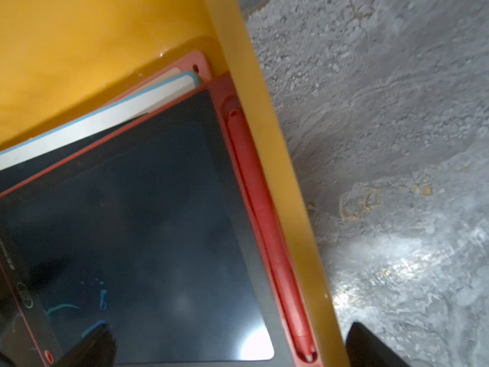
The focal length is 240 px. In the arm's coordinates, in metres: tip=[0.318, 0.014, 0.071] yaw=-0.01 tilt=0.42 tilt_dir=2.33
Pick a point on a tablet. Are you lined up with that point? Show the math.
Tablet: at (137, 228)
Where the gripper would land: (263, 270)
Gap right in the picture: about -0.069 m
Gap up in the picture: about 0.027 m
Picture right, in the arm's axes = (cos(yaw), sin(yaw)) = (cos(-0.01), sin(-0.01)) = (1.000, -0.010)
Picture up, in the arm's axes = (-sin(yaw), cos(yaw)) = (0.010, 1.000)
Move = gap right * picture right + gap up * picture up = -0.069 * (1.000, -0.010) + 0.027 * (0.010, 1.000) = (-0.069, 0.028) m
New position = tip + move = (0.318, 0.014) + (-0.069, 0.028) = (0.249, 0.042) m
Length of the move = sqrt((-0.069)^2 + 0.028^2) = 0.074 m
Lined up (within 0.02 m)? 0.074 >= 0.02, so no
